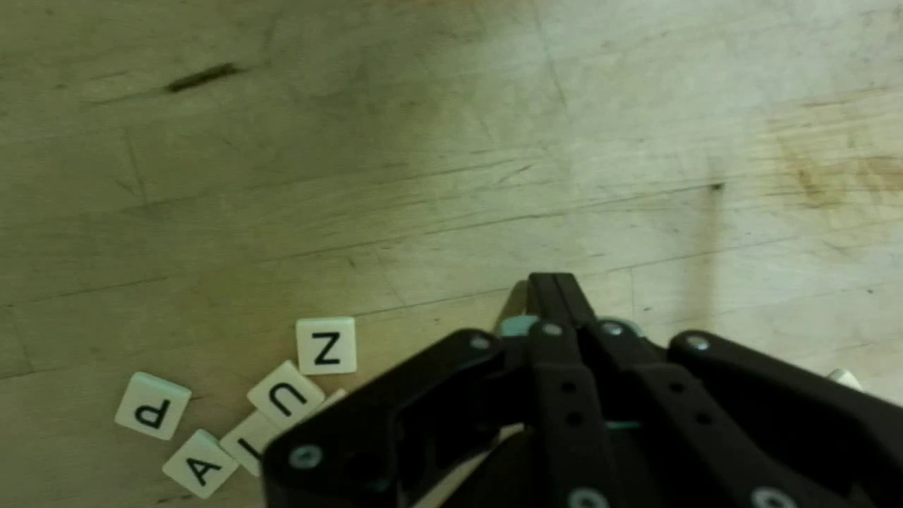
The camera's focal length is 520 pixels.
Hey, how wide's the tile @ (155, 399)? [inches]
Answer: About 0.7 in
